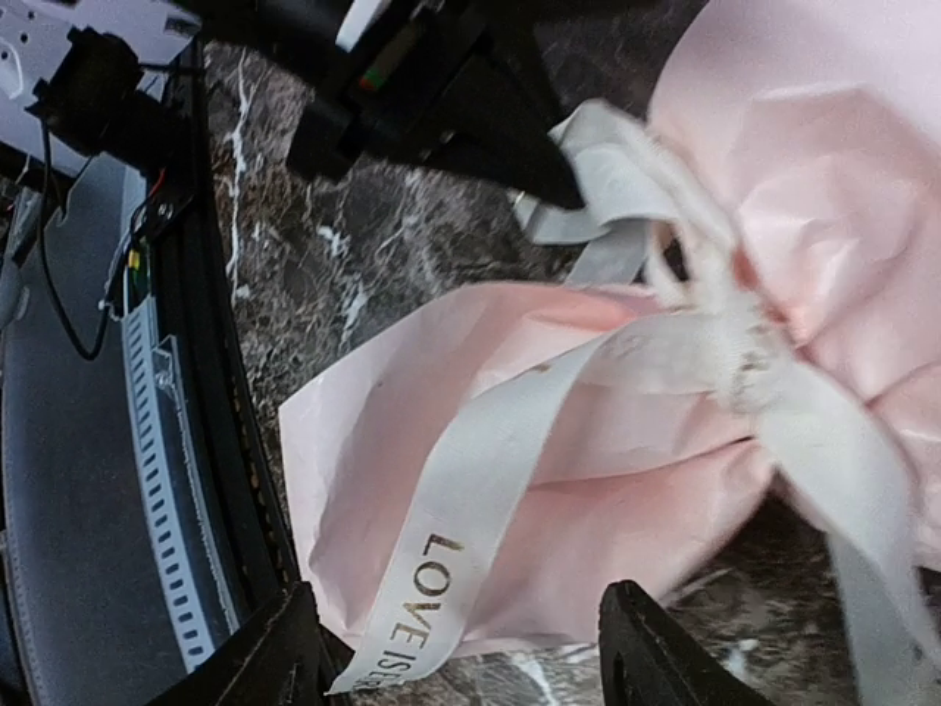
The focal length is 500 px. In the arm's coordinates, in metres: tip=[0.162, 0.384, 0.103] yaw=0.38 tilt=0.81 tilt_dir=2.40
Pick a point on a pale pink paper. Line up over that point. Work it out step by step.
Pale pink paper: pixel (799, 106)
Spot straight below the gripper: (512, 581)
Gap right in the picture ≈ 0.088 m
Gap up in the picture ≈ 0.108 m
Picture right, in the arm's axes = (cos(yaw), sin(yaw)) = (cos(0.38), sin(0.38)) = (0.929, 0.371)
Picture up, in the arm's axes = (-sin(yaw), cos(yaw)) = (-0.371, 0.929)
Move = gap right × picture right + gap up × picture up = 0.088 × (0.929, 0.371) + 0.108 × (-0.371, 0.929) = (0.042, 0.133) m
Goal = tip + move = (0.162, 0.384) + (0.042, 0.133) = (0.204, 0.517) m
Length of the move = √(0.042² + 0.133²) = 0.139 m
Lined up before the move (within 0.02 m)? 0.139 ≥ 0.02, so no
